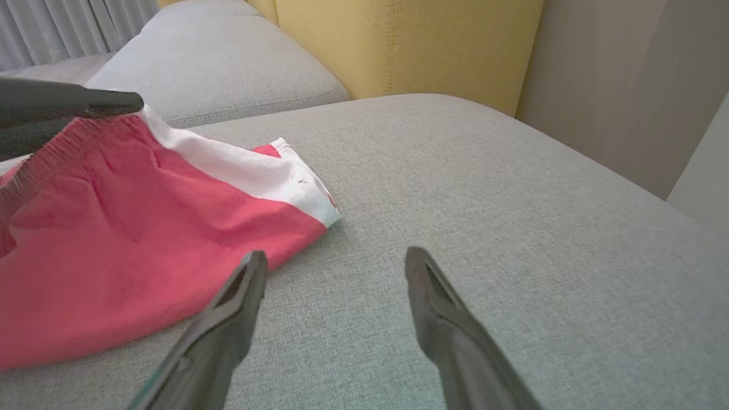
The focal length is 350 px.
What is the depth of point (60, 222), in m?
0.18
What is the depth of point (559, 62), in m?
0.58
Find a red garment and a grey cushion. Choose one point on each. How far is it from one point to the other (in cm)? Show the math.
Red garment: pixel (125, 264), depth ≈ 18.7 cm
Grey cushion: pixel (626, 306), depth ≈ 18.5 cm
Gap in the image plane ≈ 27.4 cm
Depth gap = 18.7 - 18.5 = 0.2 cm
Total distance = √(gap in the image plane² + depth gap²) = √(27.4² + 0.2²) = 27.4 cm
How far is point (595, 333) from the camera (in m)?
0.17
